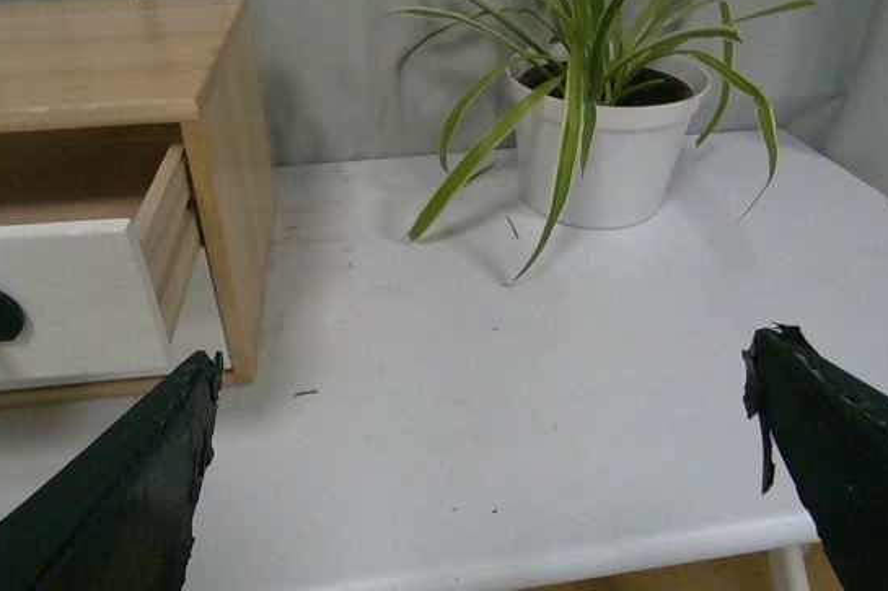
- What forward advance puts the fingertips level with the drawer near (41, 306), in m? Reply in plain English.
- Counting only the direction the gripper points, the drawer near (41, 306) is ahead of the jaw tips by 0.140 metres.
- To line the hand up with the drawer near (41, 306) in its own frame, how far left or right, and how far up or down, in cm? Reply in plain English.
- The alignment correction needed for the drawer near (41, 306) in the tool frame is 16.2 centimetres left and 10.4 centimetres down.
